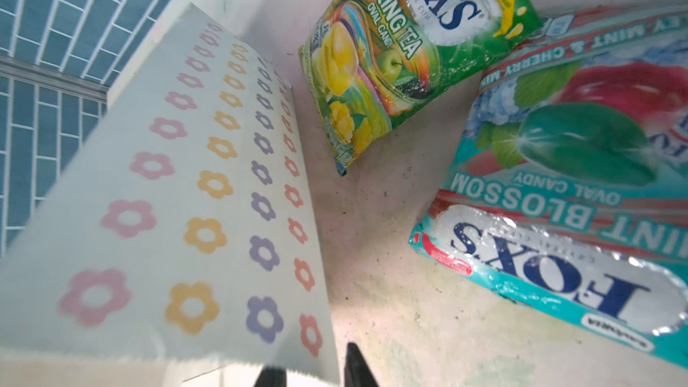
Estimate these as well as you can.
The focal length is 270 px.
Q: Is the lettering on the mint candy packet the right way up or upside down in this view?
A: Upside down
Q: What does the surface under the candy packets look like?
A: It is a pale, off-white surface with a few small dark specks.
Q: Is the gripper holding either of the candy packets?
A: No, neither one
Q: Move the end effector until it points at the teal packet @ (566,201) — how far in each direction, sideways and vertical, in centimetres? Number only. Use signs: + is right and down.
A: 11.7, -3.3
